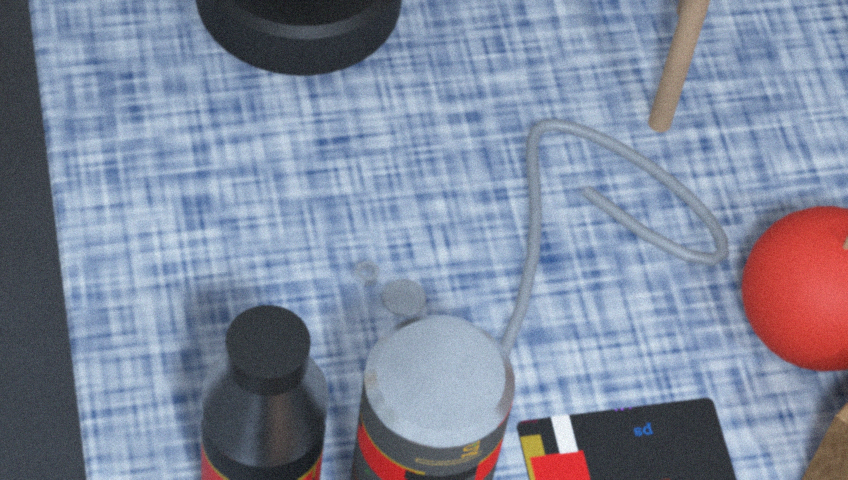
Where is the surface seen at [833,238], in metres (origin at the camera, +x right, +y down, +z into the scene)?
(0.168, -0.001, 0.860)

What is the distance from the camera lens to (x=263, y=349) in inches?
28.95

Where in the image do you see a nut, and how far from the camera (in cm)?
[368, 267], 90.6 cm

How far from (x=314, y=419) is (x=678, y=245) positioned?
23.1 cm

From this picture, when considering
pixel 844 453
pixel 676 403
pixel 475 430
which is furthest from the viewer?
pixel 676 403

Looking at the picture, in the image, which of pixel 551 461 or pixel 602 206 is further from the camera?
pixel 602 206

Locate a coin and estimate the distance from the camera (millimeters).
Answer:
[404,298], 900 millimeters

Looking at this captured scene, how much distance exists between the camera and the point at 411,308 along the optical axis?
897mm

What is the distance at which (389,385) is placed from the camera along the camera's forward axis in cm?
72.4

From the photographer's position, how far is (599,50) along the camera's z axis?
98.7cm

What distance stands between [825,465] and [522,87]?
238 millimetres

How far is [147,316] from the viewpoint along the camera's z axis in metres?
0.886

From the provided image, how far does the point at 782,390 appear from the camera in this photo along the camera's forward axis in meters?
0.894

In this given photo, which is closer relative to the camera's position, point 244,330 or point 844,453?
point 244,330

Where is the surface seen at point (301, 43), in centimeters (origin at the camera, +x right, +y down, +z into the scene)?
(-5.5, -8.8, 93.9)

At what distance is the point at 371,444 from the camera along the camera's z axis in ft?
2.433

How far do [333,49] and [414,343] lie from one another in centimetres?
24.8

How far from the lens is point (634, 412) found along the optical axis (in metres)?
0.880
